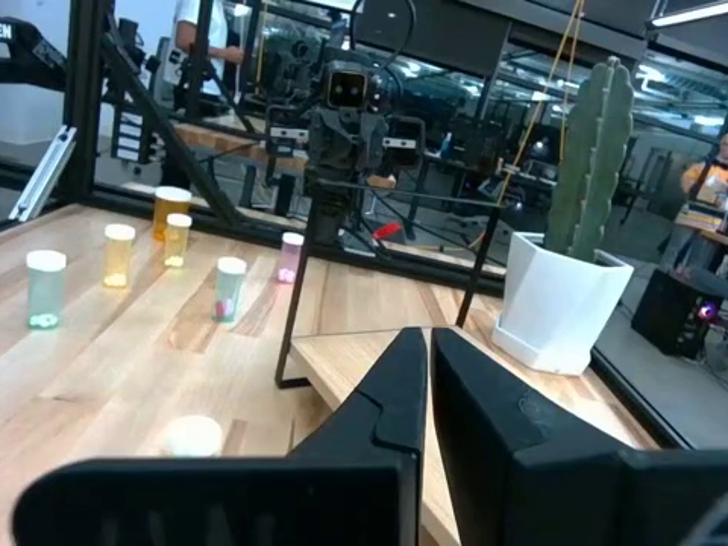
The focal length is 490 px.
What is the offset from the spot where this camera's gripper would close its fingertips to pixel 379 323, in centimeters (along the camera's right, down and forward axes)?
(0.3, 4.3, 47.4)

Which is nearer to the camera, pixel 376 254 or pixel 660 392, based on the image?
pixel 376 254

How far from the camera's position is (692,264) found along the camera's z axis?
3617 millimetres

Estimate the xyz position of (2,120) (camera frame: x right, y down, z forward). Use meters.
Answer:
(-2.528, -1.068, 3.525)

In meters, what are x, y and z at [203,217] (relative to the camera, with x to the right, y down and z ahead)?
(-0.235, -0.082, 0.738)

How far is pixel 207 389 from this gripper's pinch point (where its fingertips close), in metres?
0.324

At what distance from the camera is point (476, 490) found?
0.246 feet

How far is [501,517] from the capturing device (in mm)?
65

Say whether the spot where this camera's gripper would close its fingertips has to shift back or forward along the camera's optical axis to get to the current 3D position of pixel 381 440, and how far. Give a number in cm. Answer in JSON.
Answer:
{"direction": "back", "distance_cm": 4.8}

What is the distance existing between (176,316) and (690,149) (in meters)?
5.421

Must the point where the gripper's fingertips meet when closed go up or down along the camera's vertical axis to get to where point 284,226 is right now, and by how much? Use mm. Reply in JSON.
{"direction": "up", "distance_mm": 93}

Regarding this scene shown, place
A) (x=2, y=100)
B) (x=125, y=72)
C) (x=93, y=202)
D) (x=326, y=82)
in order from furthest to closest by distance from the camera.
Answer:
(x=2, y=100) > (x=93, y=202) > (x=125, y=72) > (x=326, y=82)

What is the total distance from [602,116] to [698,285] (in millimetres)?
3267

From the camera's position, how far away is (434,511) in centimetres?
26.6

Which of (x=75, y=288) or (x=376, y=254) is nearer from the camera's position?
(x=75, y=288)

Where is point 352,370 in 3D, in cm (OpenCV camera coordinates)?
(-0.8, 7.6, 38.3)

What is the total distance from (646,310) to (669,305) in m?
0.180

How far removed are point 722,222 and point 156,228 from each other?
161.01 inches

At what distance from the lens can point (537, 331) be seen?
0.559 metres

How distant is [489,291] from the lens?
0.781 metres

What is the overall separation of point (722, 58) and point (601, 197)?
17.595 ft

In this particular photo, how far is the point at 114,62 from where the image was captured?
65.9 cm

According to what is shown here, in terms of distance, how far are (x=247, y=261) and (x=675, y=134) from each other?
17.040 feet

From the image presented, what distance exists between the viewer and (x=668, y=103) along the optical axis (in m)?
4.538

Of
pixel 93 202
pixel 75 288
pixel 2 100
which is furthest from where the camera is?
pixel 2 100

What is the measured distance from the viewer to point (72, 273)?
20.40 inches
